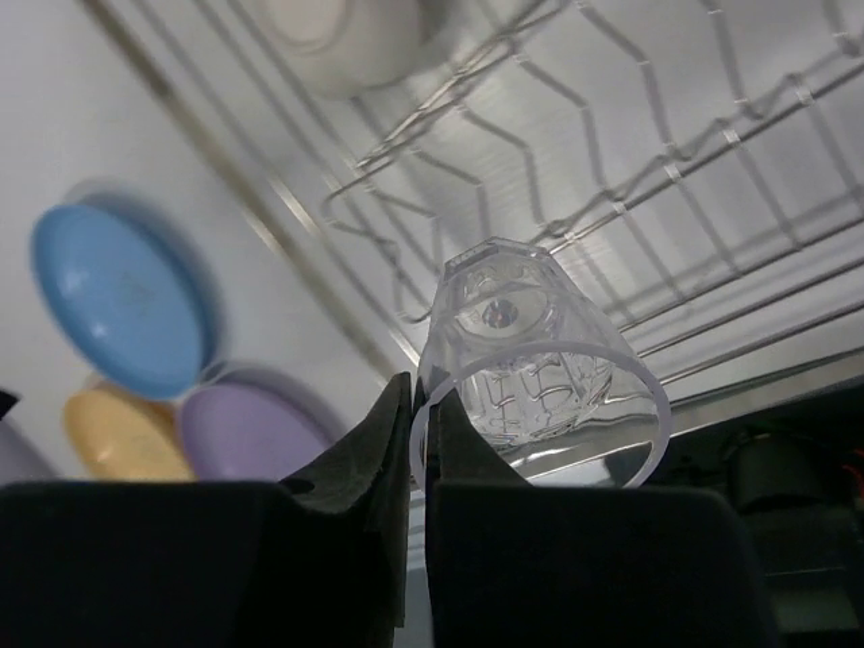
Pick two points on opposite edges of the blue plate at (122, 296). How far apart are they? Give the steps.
Actual span ~ 19.7 cm
Edge pixels: (48, 212), (195, 381)
Span in the image = sqrt((195 - 48)**2 + (381 - 212)**2) = 224 px
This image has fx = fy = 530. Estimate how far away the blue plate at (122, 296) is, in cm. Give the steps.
Distance = focal length * actual span / span in the image = 530 * 19.7 / 224 = 46.6 cm
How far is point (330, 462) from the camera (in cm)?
8.6
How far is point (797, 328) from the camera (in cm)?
29.9
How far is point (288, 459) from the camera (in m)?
0.527
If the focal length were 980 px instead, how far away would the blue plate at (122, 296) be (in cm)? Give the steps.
Distance = focal length * actual span / span in the image = 980 * 19.7 / 224 = 86.2 cm
